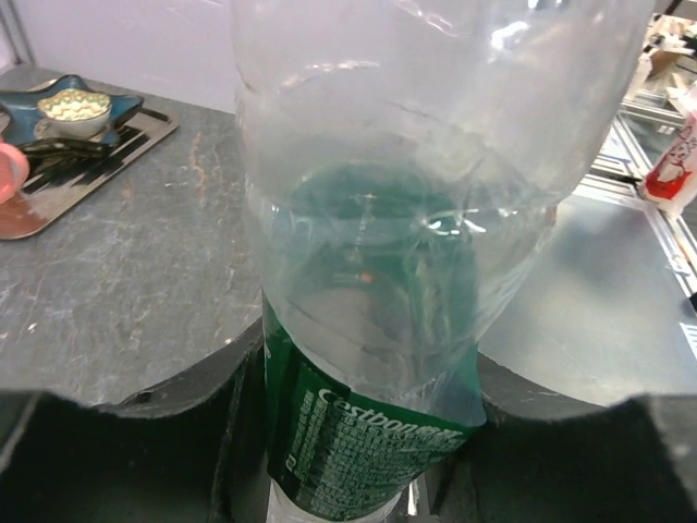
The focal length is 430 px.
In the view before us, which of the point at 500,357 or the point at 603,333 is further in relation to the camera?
the point at 603,333

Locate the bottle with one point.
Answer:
[414,240]

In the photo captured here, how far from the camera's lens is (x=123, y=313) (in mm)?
479

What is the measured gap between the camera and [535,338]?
0.57 m

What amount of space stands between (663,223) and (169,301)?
0.88 m

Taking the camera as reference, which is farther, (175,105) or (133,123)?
(175,105)

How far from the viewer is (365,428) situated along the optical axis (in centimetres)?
7.6

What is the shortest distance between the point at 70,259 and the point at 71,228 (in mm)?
56

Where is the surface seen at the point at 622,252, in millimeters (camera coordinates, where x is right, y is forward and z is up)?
(461, 729, 19)

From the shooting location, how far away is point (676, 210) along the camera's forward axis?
82.7cm

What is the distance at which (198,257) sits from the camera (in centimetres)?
55.2

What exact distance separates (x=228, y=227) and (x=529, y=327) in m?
0.44

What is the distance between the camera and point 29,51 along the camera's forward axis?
2.642ft

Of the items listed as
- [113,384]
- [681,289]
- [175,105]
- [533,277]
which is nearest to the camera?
[113,384]

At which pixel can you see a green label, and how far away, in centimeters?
[359,447], 7.9 centimeters

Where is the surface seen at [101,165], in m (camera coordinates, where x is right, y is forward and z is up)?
(-0.377, 0.631, 0.146)

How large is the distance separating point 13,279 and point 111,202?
0.16m

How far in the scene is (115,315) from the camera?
0.47 meters

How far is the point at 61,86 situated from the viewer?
684 millimetres
